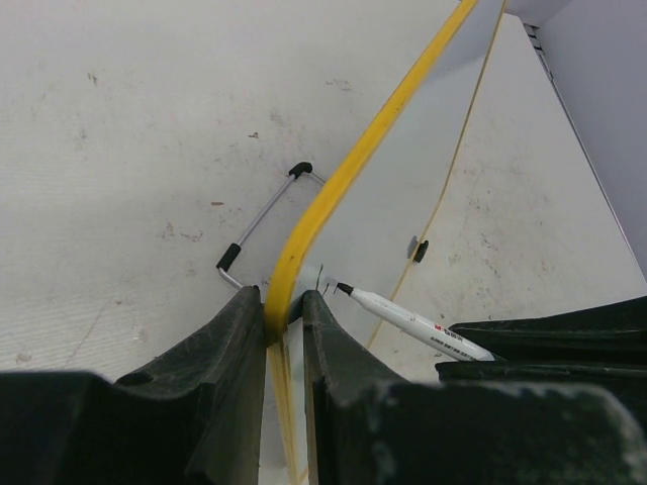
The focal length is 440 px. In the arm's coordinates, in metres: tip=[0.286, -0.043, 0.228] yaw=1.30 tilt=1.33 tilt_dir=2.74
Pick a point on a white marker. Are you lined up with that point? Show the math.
White marker: at (461, 349)
Going straight down, the gripper lands at: (281, 297)
Offset right in the picture ≈ 0.089 m
Offset up in the picture ≈ -0.007 m
Picture right, in the arm's axes = (cos(yaw), sin(yaw)) = (cos(1.30), sin(1.30)) = (0.267, 0.964)
Picture up, in the arm's axes = (-sin(yaw), cos(yaw)) = (-0.964, 0.267)
Move = offset right × picture right + offset up × picture up = 0.089 × (0.267, 0.964) + (-0.007) × (-0.964, 0.267) = (0.031, 0.084) m
Target = tip + move = (0.286, -0.043) + (0.031, 0.084) = (0.317, 0.041) m
Distance to move = √(0.031² + 0.084²) = 0.090 m
Lined up (within 0.02 m)? 0.090 ≥ 0.02, so no
